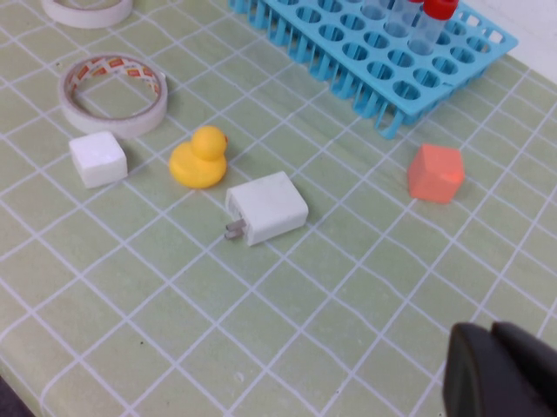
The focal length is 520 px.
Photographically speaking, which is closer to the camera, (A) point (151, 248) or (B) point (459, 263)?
(A) point (151, 248)

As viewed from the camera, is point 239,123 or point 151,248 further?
point 239,123

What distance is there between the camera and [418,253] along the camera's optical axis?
1.499 feet

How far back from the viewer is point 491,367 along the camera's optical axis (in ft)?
0.30

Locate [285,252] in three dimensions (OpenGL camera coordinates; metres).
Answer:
(0.012, -0.030, -0.431)

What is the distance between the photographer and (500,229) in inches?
19.31

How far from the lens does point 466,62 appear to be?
0.57 meters

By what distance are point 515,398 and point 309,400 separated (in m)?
0.30

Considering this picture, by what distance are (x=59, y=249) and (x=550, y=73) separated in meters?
0.58

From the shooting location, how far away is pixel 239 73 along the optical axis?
54.3cm

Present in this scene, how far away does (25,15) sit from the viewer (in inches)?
20.88

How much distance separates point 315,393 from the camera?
371 mm

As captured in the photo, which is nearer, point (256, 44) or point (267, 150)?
point (267, 150)

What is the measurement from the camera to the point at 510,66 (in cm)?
63.9

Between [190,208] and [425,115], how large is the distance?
280 millimetres

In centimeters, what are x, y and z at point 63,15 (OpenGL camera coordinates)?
(-20.4, 19.7, -52.1)

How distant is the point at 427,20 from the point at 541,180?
0.20 meters

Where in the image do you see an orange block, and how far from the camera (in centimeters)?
(435, 172), 46.4 centimeters
